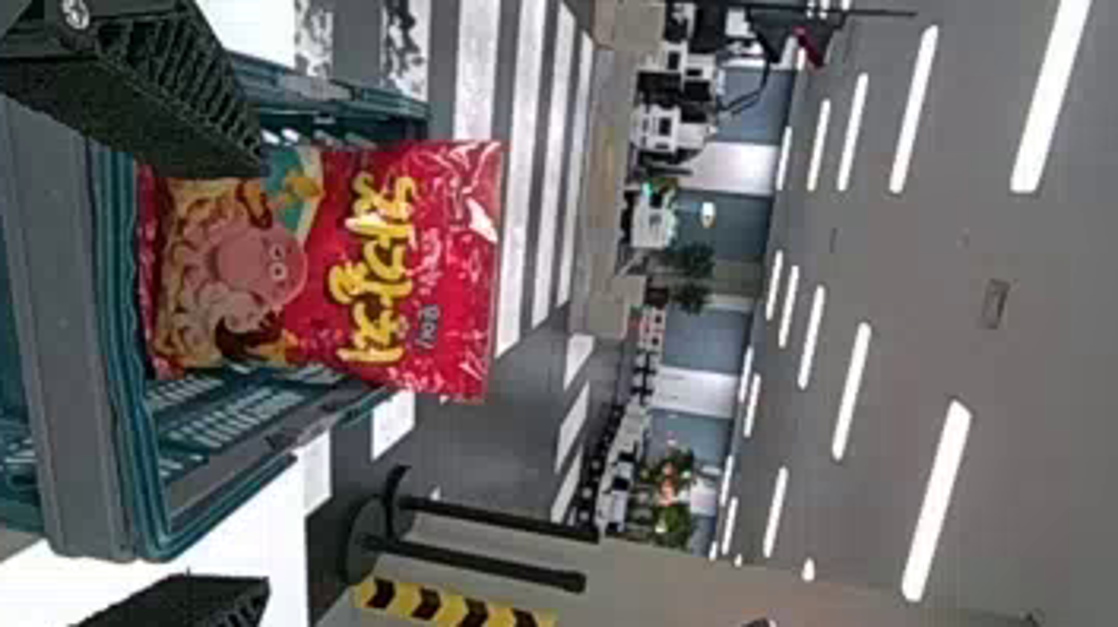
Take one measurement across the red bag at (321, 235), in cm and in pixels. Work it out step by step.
True span ~ 13.8 cm
Edge pixels: (321, 150), (321, 359)
Span in the image = 359 - 150 = 209 px
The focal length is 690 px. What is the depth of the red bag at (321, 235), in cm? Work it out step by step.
Depth = focal length * true span / span in the image = 690 * 13.8 / 209 = 45.6 cm
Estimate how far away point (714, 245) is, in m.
12.477
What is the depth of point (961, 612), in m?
2.867
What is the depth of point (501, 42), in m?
3.440
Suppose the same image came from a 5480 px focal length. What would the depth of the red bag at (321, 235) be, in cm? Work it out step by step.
Depth = focal length * true span / span in the image = 5480 * 13.8 / 209 = 361.8 cm
